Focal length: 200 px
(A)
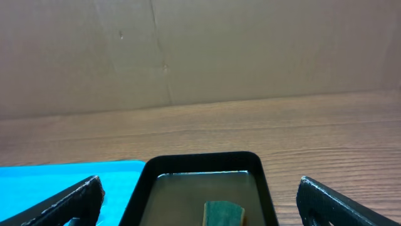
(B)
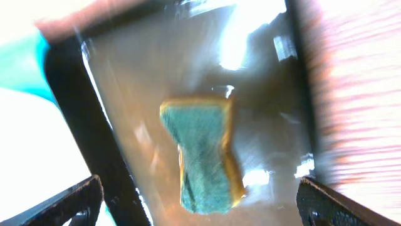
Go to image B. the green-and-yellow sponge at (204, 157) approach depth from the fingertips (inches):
2.2
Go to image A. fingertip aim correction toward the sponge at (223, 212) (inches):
1.2 to the right; 5.7 down
